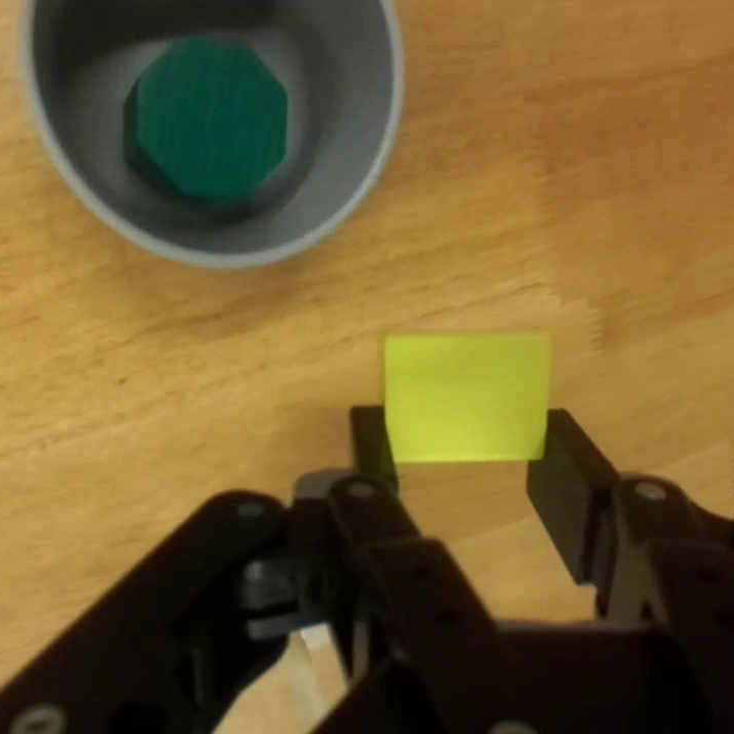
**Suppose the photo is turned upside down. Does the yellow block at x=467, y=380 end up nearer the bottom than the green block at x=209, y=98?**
no

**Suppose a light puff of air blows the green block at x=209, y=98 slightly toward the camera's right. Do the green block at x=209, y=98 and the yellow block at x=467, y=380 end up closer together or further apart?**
closer together

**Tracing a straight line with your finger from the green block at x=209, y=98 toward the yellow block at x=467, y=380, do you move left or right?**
right

